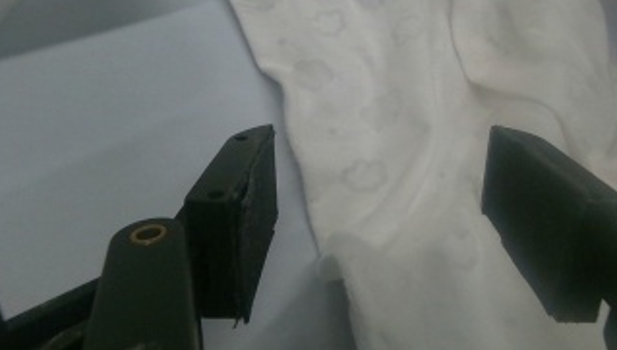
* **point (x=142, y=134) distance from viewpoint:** 13.1 cm.
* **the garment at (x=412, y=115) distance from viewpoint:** 16.6 cm.
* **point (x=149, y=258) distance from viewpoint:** 6.5 cm.
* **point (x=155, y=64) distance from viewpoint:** 14.0 cm.
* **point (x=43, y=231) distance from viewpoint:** 11.4 cm.
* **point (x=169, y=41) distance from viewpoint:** 14.4 cm.
